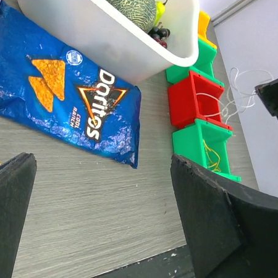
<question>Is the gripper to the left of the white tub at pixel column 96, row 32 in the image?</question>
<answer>Nope.</answer>
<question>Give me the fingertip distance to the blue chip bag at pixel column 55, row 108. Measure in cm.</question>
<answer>Approx. 24.8cm.</answer>
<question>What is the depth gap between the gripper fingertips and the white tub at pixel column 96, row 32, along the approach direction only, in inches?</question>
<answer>Approx. 11.1in.</answer>
